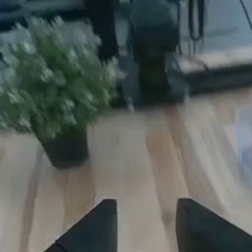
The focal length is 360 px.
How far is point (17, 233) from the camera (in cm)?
48.4
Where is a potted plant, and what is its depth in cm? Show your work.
Pixel: (52, 77)
Opposite edges: (5, 70), (100, 111)
Size in pixels = √((100 − 5)² + (111 − 70)²) = 103 px
Real size ≈ 13.1 cm
Depth = focal length × real size / size in pixels = 360 × 13.1 / 103 = 45.8 cm
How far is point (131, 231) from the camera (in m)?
0.460
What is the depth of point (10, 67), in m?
0.445
